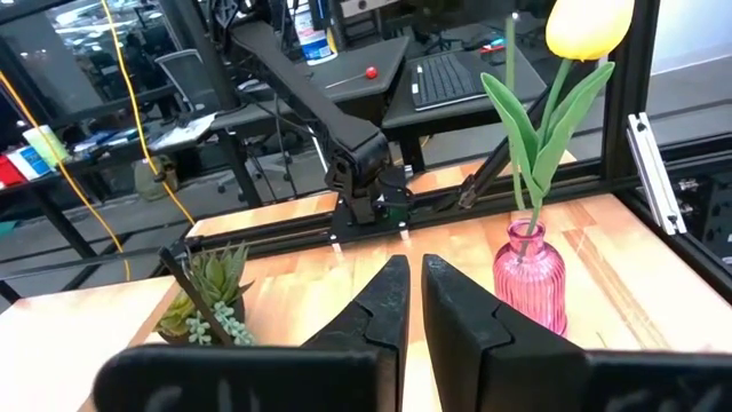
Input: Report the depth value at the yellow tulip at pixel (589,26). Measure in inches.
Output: 6.7
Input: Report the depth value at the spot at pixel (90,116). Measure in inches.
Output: 125.4
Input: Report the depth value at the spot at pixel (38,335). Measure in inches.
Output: 12.8
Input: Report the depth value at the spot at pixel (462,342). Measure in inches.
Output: 2.6
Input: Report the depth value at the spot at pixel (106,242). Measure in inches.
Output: 110.0
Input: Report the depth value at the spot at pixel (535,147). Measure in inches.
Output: 9.1
